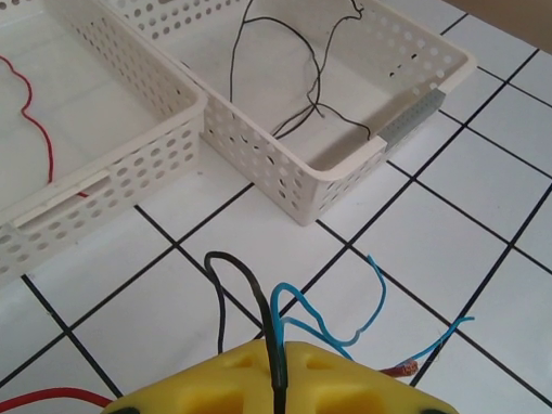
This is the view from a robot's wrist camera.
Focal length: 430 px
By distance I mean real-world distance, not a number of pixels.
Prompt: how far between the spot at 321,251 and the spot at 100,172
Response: Estimated: 17.9 cm.

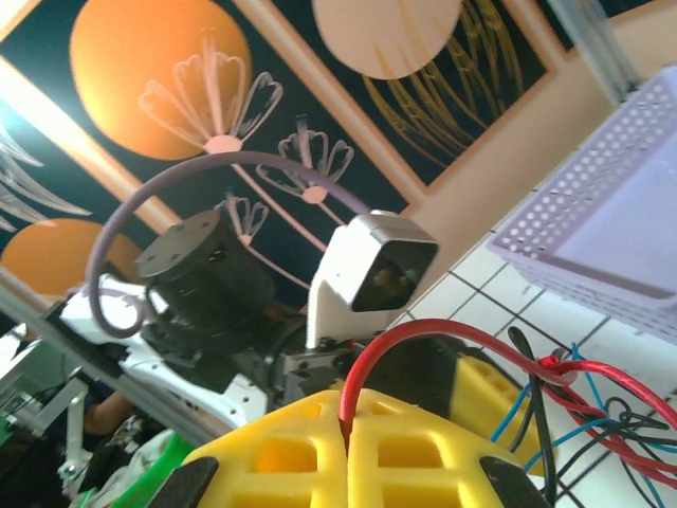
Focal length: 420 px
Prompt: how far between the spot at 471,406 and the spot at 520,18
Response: Estimated: 75.3 cm.

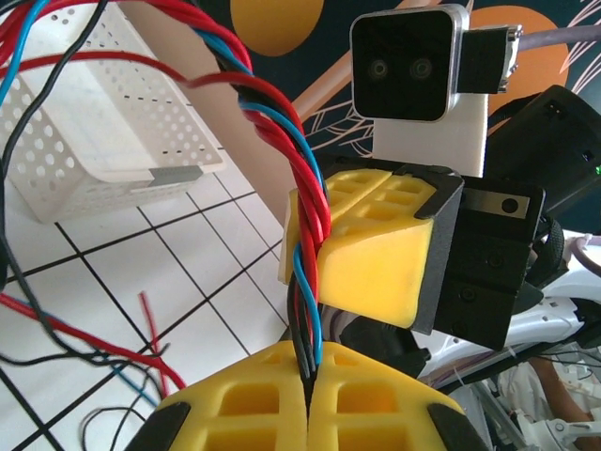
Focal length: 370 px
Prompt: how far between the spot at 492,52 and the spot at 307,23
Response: Estimated: 60.0 cm.

